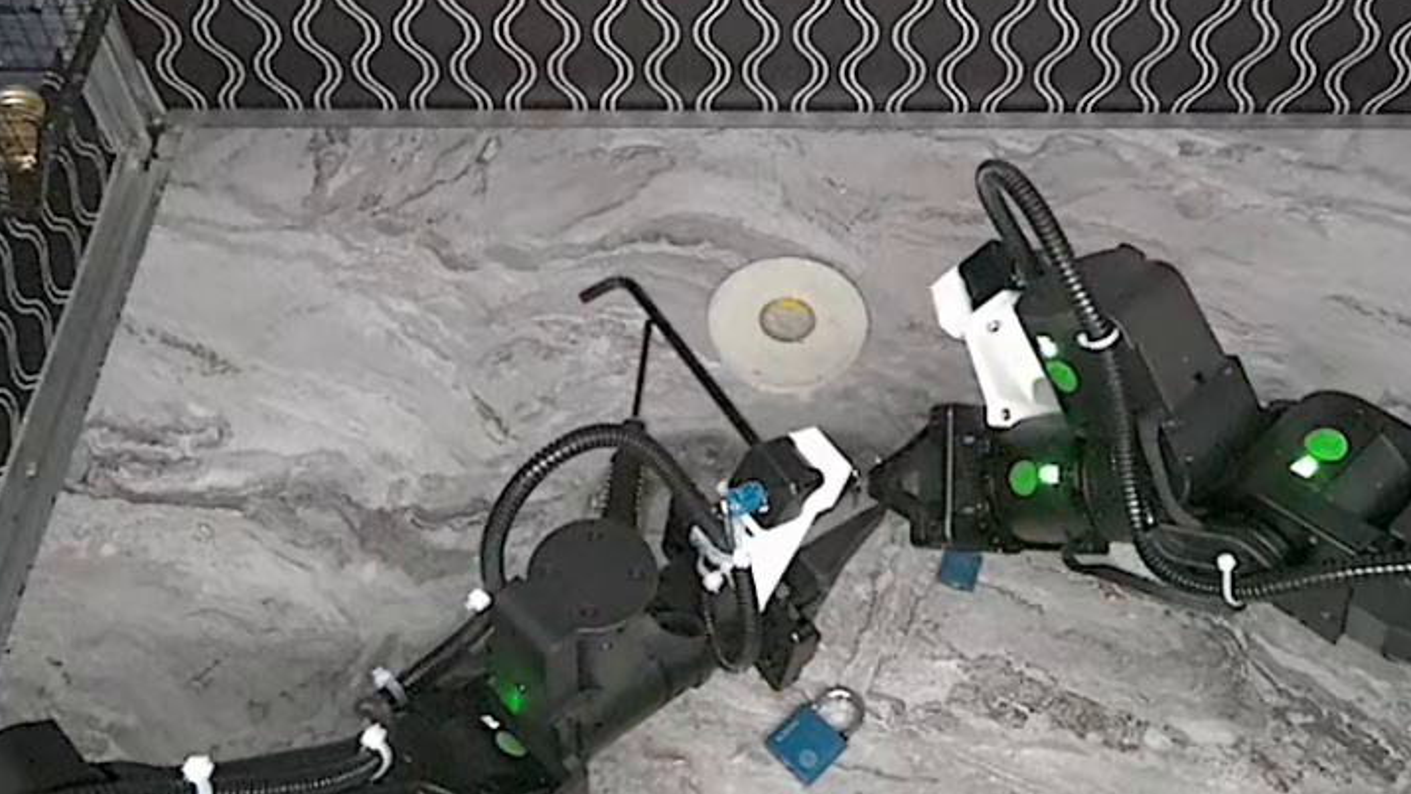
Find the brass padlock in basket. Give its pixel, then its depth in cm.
(14, 107), 82.5 cm
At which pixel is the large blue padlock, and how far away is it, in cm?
(816, 735), 88.9 cm
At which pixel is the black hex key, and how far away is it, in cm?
(620, 283), 111.7 cm
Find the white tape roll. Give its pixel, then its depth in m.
(790, 326), 1.088 m
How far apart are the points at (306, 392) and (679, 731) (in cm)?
37.2
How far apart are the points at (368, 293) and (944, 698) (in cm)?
52.2
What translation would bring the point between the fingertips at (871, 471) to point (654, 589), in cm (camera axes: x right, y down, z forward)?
-10.3, 3.3, -13.4
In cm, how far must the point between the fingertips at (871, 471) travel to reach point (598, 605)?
19.3
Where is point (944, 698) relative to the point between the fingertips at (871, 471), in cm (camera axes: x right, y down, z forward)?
5.6, 16.0, 14.9
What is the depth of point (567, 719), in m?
0.645
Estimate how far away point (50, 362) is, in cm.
113.5
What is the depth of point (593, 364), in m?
1.069
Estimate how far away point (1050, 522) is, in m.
0.647
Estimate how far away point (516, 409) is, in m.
1.046
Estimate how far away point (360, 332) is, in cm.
110.3
